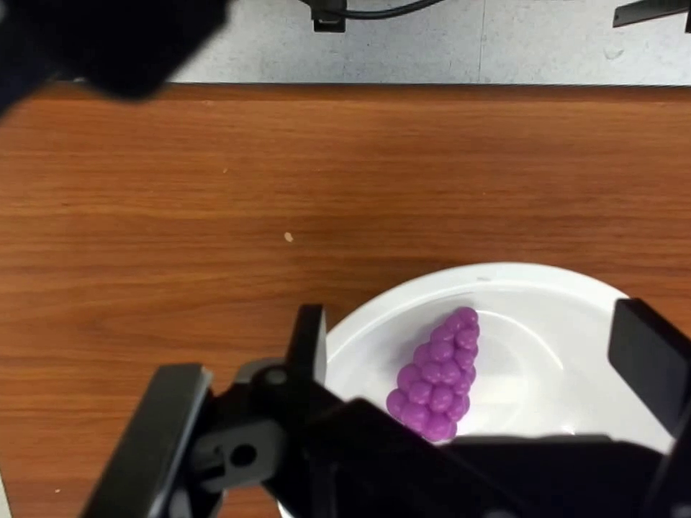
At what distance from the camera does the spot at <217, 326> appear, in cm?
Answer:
30.9cm
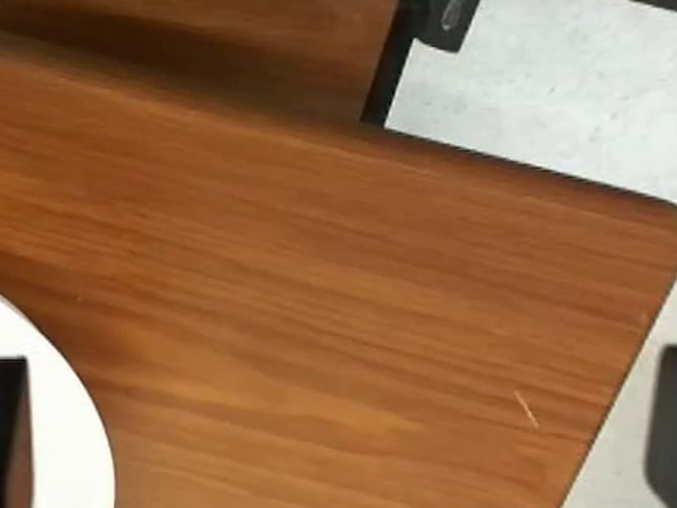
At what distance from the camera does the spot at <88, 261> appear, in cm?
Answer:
50.0cm
